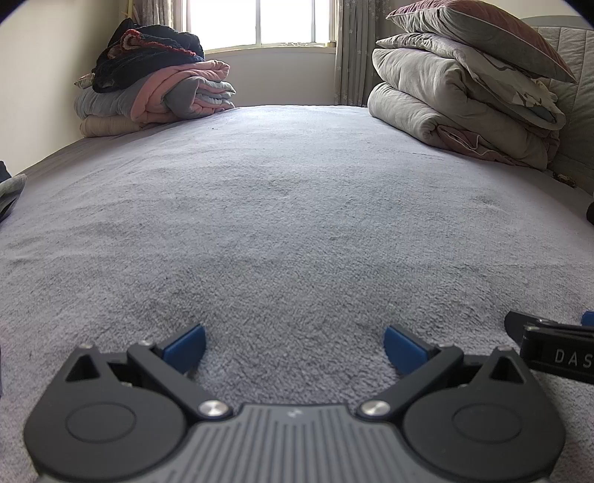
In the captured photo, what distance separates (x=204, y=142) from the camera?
22.64 inches

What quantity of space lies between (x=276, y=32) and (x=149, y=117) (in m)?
1.88

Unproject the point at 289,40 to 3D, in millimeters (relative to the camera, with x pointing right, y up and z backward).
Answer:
(-53, 2036, -1977)

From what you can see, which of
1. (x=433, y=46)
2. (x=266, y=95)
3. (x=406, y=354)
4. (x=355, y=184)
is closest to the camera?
(x=406, y=354)

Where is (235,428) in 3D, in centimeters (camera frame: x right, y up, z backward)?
(-1.3, -3.7, -5.3)

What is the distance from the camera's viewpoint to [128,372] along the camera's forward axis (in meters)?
0.08

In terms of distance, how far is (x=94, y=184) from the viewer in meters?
0.39

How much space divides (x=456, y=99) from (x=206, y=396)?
70.1 cm

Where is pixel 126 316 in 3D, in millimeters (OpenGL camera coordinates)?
(-109, -36, -153)

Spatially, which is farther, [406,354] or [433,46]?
[433,46]

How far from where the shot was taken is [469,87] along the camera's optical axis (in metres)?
0.45

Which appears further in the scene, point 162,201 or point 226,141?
point 226,141

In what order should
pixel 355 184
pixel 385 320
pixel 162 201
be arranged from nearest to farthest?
pixel 385 320
pixel 162 201
pixel 355 184

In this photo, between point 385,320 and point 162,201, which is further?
point 162,201

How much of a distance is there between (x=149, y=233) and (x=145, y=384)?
0.657ft

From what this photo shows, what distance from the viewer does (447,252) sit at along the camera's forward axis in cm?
21.3

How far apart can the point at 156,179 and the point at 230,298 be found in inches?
11.57

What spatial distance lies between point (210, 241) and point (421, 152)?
0.49m

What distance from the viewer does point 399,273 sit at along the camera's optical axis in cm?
19.2

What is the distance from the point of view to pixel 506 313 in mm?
154

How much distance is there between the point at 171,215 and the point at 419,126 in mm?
604

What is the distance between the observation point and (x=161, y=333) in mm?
144

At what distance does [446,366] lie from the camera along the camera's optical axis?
2.93 inches
